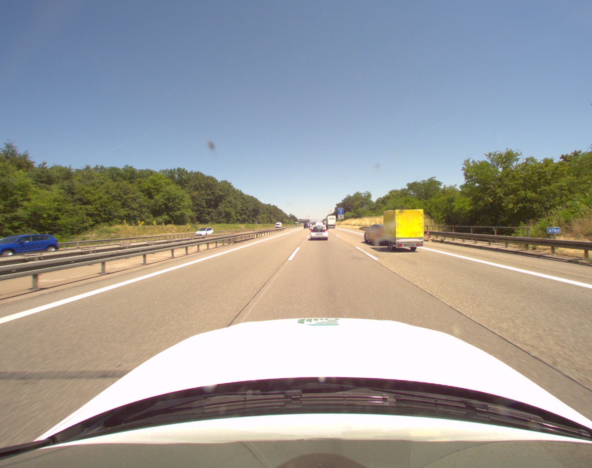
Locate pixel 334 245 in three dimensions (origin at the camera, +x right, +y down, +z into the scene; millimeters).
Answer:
(2801, 790, 17857)

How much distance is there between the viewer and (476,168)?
30021mm

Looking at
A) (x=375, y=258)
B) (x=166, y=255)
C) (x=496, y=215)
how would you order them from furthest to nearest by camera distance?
(x=496, y=215)
(x=166, y=255)
(x=375, y=258)

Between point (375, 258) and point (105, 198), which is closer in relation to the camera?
point (375, 258)

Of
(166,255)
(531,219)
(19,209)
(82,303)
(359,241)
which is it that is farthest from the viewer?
(19,209)

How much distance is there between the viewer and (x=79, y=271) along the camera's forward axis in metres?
9.73

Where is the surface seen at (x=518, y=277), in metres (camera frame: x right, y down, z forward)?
(6.07, 1.18, 6.62)

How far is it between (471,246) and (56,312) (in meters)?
18.3

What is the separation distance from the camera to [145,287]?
261 inches

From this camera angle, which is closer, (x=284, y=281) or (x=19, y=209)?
(x=284, y=281)

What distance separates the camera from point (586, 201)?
41.2 feet

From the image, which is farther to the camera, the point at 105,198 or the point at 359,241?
the point at 105,198

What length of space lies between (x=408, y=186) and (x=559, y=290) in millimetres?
63855

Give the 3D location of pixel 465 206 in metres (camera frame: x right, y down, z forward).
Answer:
(27.14, -4.34, 38.73)

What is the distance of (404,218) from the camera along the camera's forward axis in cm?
1200

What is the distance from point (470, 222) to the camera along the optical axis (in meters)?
31.4

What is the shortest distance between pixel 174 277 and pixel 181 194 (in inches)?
2819

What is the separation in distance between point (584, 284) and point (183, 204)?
252 feet

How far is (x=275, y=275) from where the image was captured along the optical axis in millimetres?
7849

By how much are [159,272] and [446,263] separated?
9.98 meters

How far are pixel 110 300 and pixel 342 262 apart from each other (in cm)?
723

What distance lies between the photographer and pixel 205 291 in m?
6.21

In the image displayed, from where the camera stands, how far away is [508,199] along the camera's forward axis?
2996 cm
